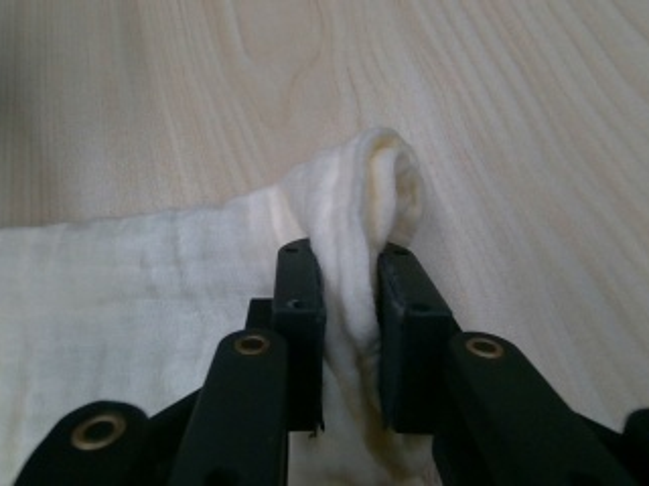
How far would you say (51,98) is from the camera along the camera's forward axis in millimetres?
146

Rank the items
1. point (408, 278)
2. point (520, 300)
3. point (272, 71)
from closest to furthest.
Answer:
1. point (408, 278)
2. point (520, 300)
3. point (272, 71)

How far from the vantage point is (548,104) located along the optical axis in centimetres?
13.8

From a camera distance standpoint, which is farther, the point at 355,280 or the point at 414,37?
the point at 414,37

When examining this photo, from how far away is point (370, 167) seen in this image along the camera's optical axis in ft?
0.31

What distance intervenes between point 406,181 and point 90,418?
0.08 m

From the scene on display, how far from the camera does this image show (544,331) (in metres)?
0.11

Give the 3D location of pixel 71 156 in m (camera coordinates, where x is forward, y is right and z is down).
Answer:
(0.136, -0.081, -0.028)

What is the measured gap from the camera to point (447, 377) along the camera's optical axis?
0.07 m

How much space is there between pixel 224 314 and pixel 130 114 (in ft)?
0.29

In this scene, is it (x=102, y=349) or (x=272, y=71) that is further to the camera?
(x=272, y=71)

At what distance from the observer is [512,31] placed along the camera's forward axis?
15.0 centimetres

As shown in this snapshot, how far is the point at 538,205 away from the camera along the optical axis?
125mm

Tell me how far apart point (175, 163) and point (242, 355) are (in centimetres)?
8.8

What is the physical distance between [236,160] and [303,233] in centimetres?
4.9

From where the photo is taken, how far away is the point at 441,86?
5.60 inches

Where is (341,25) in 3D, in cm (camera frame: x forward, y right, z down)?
(15.4, 0.6, -7.6)

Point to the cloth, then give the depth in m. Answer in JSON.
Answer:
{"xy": [353, 274], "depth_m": 0.087}
